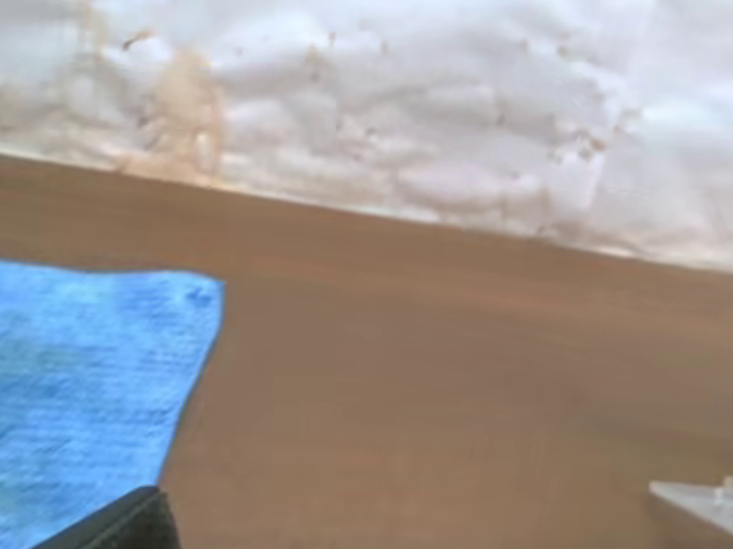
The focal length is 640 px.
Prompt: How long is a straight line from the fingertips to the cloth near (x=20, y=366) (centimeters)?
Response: 32.9 centimetres

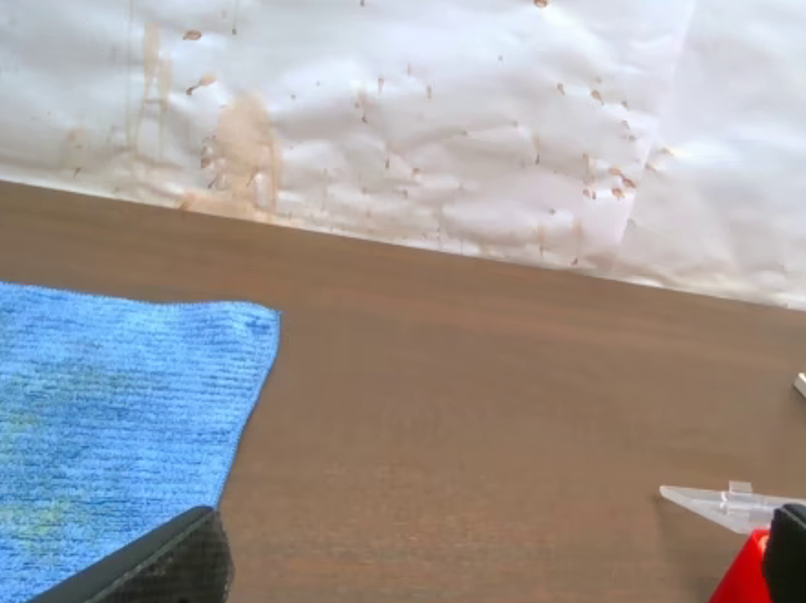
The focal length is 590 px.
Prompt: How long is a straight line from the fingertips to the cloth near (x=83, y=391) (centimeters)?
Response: 32.8 centimetres

